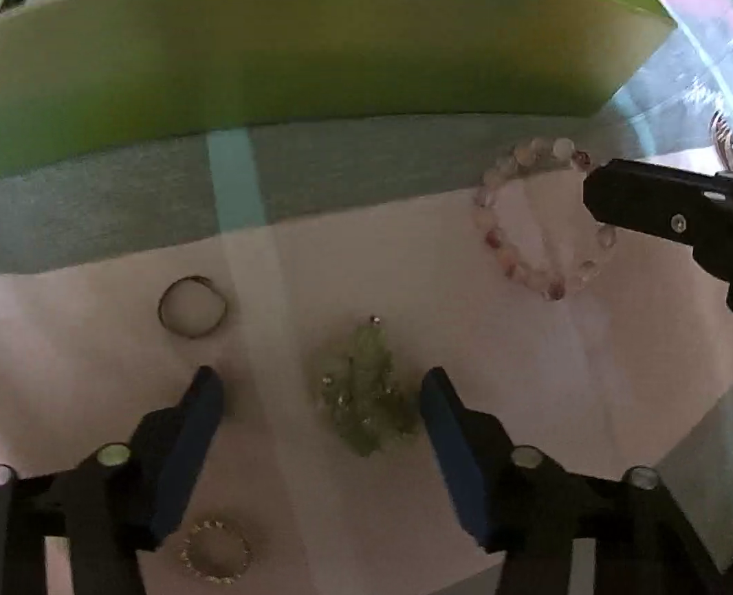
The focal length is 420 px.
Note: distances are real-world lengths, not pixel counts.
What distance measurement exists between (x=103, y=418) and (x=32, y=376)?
0.097 feet

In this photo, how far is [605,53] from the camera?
12.7 cm

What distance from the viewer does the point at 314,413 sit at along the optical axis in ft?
0.397

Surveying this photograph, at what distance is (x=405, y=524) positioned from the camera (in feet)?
0.388

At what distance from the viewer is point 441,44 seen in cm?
11.5

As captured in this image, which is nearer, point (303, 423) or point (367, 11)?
point (367, 11)

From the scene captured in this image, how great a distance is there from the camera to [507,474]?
0.078 metres

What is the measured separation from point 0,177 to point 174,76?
0.088 m

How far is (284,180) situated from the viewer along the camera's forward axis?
136 mm

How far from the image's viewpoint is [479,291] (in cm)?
14.1

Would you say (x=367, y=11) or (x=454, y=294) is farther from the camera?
(x=454, y=294)

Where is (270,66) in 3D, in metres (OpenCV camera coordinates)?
(-0.027, -0.068, 0.110)

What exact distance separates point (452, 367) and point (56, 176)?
0.508ft

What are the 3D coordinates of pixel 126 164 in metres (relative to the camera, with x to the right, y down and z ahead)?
(-0.083, -0.046, 0.126)

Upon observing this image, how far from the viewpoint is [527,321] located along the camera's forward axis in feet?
0.468

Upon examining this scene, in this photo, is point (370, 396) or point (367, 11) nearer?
point (367, 11)
